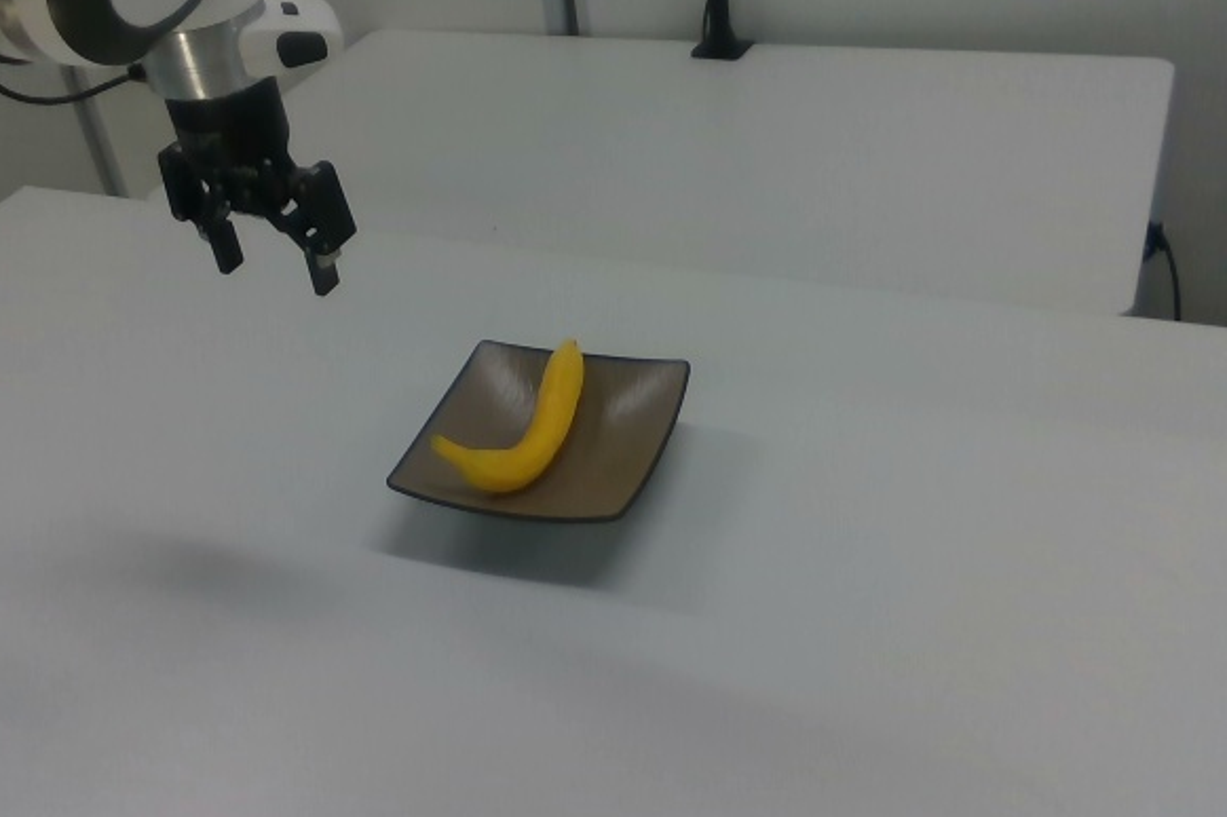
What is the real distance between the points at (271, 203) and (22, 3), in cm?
23.4
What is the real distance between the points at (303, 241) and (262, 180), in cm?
5.1
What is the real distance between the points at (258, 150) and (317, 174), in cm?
4.2
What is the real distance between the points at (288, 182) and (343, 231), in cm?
5.1
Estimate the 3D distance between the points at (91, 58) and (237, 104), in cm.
13.1
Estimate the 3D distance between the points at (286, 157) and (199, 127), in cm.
6.4
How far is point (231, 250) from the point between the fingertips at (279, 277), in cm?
4.7
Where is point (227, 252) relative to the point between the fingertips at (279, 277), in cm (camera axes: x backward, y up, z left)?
-0.9, 1.9, 4.2
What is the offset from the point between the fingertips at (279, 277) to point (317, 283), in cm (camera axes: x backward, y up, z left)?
3.5, -0.6, -3.5
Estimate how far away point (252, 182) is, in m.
0.90
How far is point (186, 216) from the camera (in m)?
0.95
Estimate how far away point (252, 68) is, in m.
0.83
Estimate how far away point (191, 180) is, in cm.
94.7
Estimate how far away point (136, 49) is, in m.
0.74
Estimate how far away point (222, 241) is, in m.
0.97
